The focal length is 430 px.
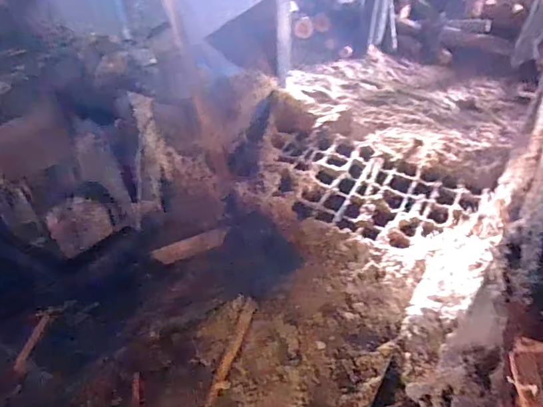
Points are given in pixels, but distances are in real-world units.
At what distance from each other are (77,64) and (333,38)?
67.10 inches

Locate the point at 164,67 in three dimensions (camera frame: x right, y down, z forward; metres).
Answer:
(-0.269, -0.341, 1.087)

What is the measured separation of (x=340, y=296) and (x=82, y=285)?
848mm

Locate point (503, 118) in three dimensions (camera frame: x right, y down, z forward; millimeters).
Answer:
(1123, -414, 2103)

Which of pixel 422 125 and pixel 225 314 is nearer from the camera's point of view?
pixel 225 314

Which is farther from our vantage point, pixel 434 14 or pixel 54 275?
pixel 434 14

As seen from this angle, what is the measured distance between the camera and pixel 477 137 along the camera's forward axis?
2043 mm

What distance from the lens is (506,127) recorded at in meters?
2.056

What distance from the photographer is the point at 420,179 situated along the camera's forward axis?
187.0 centimetres

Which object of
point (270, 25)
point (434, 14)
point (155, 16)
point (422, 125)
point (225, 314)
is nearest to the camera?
point (155, 16)

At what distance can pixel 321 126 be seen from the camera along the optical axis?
210.5 centimetres

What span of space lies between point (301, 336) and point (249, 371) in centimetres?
20.2

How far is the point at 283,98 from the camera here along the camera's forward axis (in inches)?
82.40

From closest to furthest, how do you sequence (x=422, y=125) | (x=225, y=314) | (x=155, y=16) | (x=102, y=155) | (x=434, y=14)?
1. (x=155, y=16)
2. (x=102, y=155)
3. (x=225, y=314)
4. (x=422, y=125)
5. (x=434, y=14)

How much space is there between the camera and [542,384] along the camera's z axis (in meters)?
0.401

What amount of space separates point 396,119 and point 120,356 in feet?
5.341

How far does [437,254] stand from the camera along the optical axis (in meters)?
1.457

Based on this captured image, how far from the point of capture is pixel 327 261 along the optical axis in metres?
1.582

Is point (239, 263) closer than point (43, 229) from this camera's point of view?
No

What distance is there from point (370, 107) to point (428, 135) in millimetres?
331

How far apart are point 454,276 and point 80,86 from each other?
115.7 cm

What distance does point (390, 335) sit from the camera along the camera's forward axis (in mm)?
1420

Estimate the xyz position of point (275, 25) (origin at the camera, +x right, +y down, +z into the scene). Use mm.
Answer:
(16, -770, 1880)
